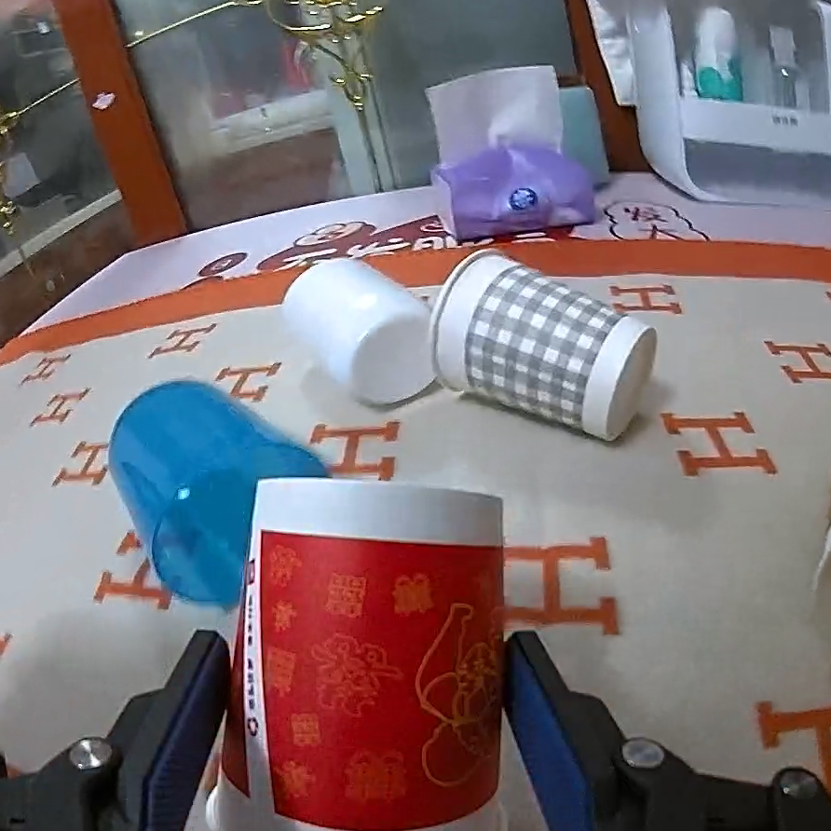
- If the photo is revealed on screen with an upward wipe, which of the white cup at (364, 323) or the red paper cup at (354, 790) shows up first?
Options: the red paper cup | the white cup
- the red paper cup
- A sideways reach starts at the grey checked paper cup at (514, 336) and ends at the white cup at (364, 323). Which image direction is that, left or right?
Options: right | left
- left
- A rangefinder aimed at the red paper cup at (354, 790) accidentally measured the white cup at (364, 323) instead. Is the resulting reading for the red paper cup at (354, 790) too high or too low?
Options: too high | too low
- too high
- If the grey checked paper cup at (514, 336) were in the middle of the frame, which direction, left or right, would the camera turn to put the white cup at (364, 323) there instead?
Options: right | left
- left
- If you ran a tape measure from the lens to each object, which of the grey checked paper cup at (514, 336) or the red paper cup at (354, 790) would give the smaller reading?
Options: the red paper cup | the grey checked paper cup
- the red paper cup
